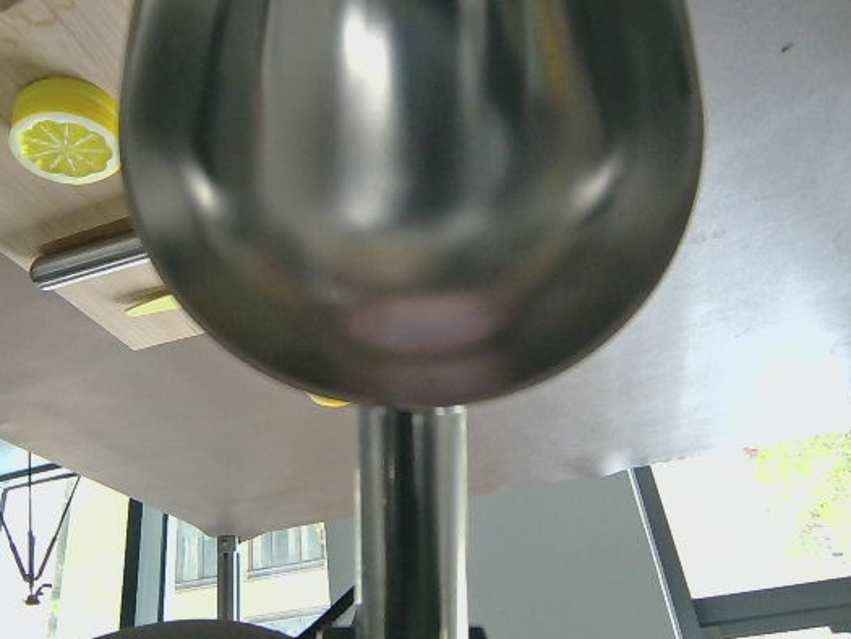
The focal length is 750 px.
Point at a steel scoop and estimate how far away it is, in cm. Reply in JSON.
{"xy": [410, 106], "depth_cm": 7.6}
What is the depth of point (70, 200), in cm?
46.7
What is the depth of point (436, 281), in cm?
8.3
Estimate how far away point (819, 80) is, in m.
0.458
